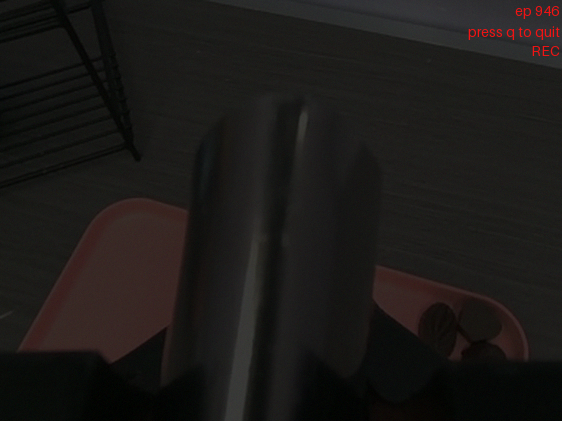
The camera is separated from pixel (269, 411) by 7 cm.
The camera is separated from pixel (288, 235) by 8 cm.
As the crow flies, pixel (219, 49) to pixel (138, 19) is 9 cm.
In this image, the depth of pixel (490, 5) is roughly 48 cm.
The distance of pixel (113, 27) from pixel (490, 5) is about 34 cm.
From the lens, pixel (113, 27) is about 53 cm away.
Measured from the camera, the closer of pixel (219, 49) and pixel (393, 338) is pixel (393, 338).
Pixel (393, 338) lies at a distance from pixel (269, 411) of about 3 cm.
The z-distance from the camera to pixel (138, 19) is 53 cm.
